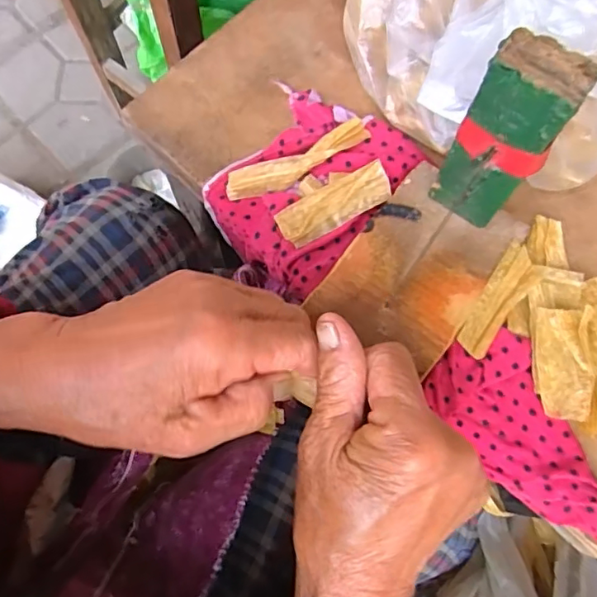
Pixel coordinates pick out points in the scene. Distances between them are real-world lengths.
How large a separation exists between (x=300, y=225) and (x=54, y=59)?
2.656ft

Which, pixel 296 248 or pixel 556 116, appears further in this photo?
pixel 296 248

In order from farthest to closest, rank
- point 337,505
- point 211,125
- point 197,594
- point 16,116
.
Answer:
point 16,116 > point 211,125 > point 197,594 > point 337,505

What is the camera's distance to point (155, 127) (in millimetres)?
368

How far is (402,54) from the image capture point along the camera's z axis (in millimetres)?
330

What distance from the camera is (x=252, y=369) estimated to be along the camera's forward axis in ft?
0.742

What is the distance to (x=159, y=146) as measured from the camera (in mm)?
363

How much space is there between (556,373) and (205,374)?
0.201m

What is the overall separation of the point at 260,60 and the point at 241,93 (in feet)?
0.096

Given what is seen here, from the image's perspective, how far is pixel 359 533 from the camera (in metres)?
0.209

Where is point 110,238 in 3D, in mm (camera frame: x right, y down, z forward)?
(-112, -36, 334)

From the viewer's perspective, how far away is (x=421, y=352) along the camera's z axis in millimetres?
309

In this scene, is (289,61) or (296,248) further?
(289,61)

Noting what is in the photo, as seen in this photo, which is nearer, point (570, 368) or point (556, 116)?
point (556, 116)

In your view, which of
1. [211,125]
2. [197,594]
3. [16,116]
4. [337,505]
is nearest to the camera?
[337,505]

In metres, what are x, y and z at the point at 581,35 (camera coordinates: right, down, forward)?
(0.122, -0.113, 0.246)

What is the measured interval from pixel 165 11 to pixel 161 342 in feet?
1.441

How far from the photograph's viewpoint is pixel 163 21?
1.802 ft

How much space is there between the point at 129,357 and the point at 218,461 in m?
0.137

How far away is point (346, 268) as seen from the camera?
1.049 ft

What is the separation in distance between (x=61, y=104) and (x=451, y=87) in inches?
31.41

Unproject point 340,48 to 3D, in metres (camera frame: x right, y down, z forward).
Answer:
(0.029, -0.170, 0.387)

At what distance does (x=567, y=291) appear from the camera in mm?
330
